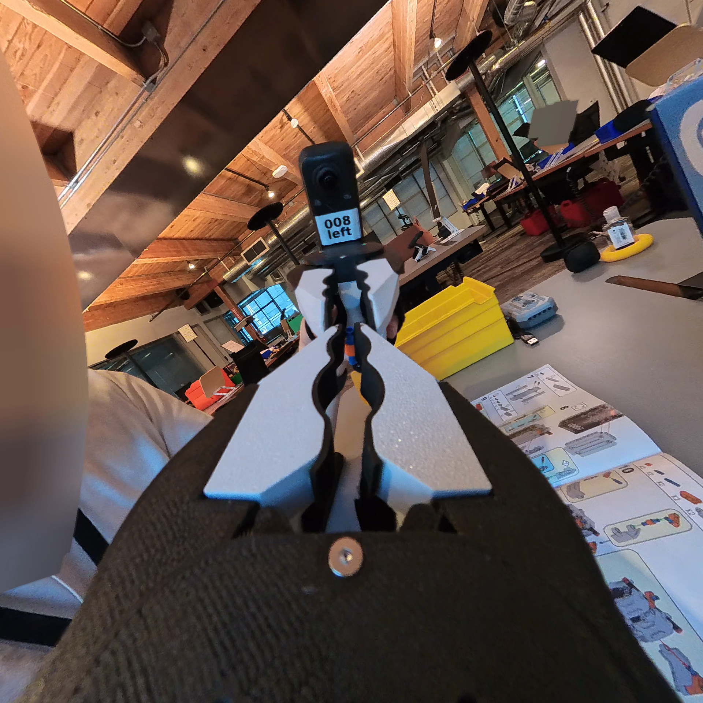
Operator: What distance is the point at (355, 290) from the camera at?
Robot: 0.8 feet
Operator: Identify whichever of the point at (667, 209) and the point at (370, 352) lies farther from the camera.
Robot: the point at (667, 209)
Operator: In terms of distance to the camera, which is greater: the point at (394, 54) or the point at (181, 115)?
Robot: the point at (394, 54)
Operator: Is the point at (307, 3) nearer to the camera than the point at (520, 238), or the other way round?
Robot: the point at (307, 3)
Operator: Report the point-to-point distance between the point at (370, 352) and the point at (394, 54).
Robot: 21.9 feet
